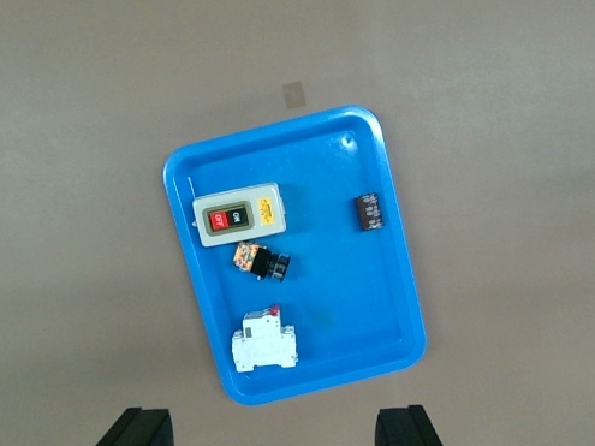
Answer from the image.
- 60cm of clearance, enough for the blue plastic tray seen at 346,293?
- yes
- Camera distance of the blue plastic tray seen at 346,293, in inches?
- Roughly 23.7in.
